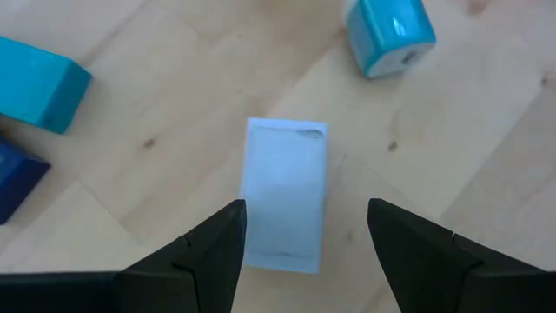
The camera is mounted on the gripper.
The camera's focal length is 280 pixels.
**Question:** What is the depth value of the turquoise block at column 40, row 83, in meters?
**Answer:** The depth is 0.134m.

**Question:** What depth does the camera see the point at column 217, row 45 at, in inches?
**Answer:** It's about 6.4in away.

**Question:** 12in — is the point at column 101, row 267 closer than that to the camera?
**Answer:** yes

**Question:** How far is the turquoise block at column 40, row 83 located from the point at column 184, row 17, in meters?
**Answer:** I'd say 0.083m.

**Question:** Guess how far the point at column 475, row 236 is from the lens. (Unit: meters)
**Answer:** Looks like 0.141m.

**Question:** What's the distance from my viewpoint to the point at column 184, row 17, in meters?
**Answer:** Roughly 0.168m.

